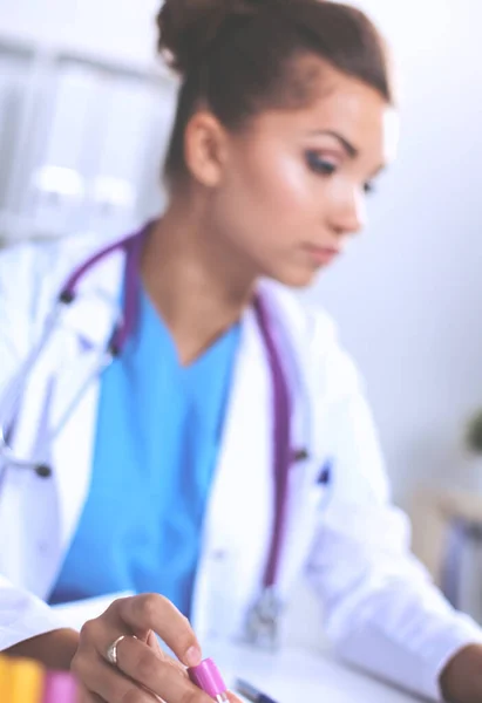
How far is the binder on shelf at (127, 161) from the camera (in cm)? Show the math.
Opposite edges: (135, 79), (121, 227)
Physical size ≈ 24.1 cm
Apparent size = √((135 - 121)² + (227 - 79)²) = 149 px
Focal length ≈ 890 px
Distance from the camera = focal length · physical size / apparent size = 890 · 24.1 / 149 = 144.0 cm
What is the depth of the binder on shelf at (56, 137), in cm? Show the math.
Opposite edges: (70, 64), (55, 235)
Physical size ≈ 27.6 cm
Apparent size = √((70 - 55)² + (235 - 64)²) = 172 px
Distance from the camera = focal length · physical size / apparent size = 890 · 27.6 / 172 = 142.8 cm
